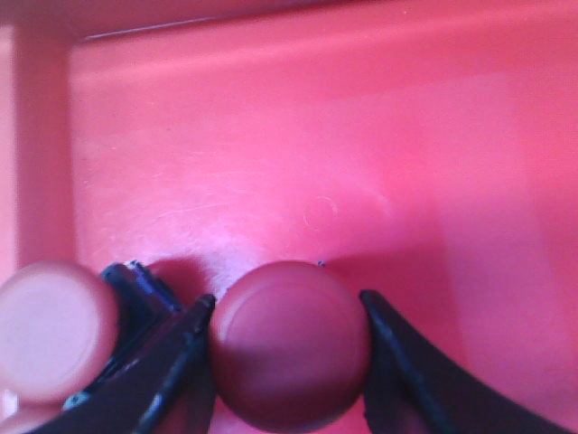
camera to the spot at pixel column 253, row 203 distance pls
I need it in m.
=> About 0.207 m
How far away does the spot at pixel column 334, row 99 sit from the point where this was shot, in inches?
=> About 8.5 in
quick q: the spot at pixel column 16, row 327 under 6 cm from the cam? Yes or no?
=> No
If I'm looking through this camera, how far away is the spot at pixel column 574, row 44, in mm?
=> About 218 mm
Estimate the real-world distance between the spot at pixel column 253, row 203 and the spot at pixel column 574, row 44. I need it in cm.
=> About 17.4 cm
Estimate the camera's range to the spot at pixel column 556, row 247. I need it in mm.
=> About 199 mm
